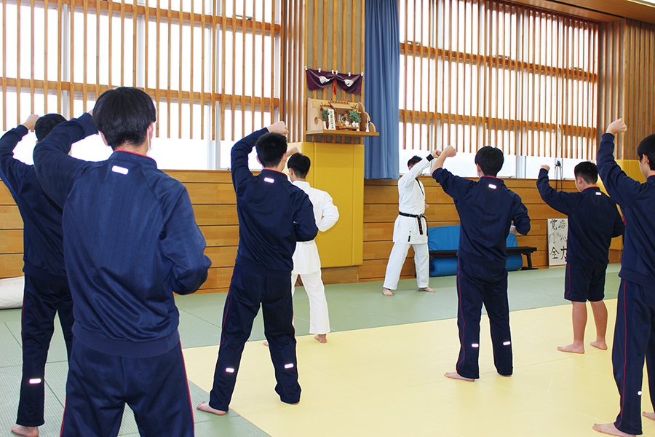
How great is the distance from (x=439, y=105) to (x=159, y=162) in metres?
4.51

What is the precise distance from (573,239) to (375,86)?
14.0ft

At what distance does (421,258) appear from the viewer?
6.82 metres

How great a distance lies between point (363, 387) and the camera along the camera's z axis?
335 centimetres

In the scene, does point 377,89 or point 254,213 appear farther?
point 377,89

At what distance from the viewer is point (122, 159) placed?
1515 millimetres

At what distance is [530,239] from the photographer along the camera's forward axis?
942 cm

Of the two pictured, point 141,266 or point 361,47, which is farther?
point 361,47

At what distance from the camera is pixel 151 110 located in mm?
1573

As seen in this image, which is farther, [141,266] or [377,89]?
[377,89]

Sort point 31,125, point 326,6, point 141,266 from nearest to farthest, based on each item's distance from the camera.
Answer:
point 141,266, point 31,125, point 326,6

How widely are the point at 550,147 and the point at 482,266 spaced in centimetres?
720

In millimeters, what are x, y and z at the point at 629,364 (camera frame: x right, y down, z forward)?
(1453, 701, 2613)

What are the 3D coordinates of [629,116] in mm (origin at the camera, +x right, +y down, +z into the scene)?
(5611, -1902, 10117)

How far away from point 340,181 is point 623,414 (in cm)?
492

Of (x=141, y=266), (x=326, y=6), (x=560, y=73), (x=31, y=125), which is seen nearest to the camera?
(x=141, y=266)

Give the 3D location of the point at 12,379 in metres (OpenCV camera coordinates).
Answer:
(-1.94, 0.99, 3.35)

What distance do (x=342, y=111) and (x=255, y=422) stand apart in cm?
492

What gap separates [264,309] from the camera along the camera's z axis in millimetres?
2961

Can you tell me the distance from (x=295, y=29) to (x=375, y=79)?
1.33 m

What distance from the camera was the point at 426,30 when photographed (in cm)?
860

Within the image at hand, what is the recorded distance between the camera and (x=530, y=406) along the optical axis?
309cm

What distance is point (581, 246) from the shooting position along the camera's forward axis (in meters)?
4.08
